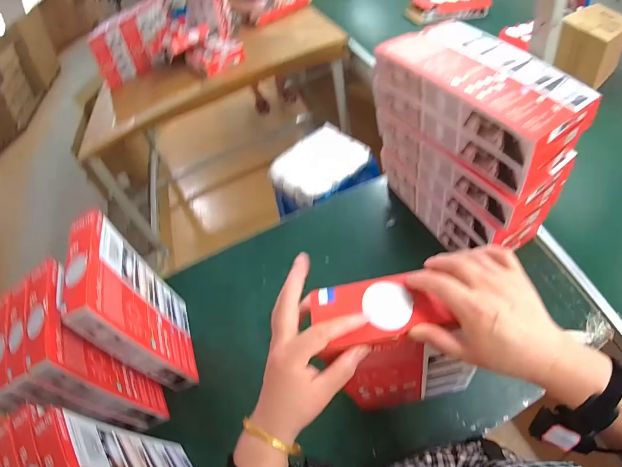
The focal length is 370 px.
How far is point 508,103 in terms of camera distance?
392 mm

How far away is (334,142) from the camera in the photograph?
4.168 ft

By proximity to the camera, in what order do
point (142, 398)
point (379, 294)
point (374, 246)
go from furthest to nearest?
point (374, 246), point (142, 398), point (379, 294)

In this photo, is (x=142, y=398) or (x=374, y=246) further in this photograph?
(x=374, y=246)

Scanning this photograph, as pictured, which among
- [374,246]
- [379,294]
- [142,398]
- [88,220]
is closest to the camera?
[379,294]

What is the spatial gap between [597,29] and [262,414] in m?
1.37

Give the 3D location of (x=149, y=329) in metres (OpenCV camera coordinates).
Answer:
(-0.282, 0.156, 0.562)

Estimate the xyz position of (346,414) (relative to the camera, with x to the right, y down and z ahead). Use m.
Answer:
(0.047, 0.323, 0.597)

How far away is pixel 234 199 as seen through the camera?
2144 millimetres

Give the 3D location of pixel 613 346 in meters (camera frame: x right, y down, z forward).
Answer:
(0.554, 0.229, 0.491)

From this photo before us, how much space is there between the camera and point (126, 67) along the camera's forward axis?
1664 millimetres

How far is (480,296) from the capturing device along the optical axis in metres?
0.27

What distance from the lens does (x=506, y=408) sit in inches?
19.34

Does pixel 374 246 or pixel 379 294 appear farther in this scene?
pixel 374 246

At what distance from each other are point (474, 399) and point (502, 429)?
72mm

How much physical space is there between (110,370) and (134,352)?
72 mm

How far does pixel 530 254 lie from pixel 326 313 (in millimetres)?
528

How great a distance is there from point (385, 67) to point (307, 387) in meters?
0.48

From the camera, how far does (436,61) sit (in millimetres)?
474

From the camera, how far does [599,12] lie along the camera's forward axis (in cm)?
82.7

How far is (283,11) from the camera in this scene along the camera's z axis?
1638mm

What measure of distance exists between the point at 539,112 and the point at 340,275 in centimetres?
48.7
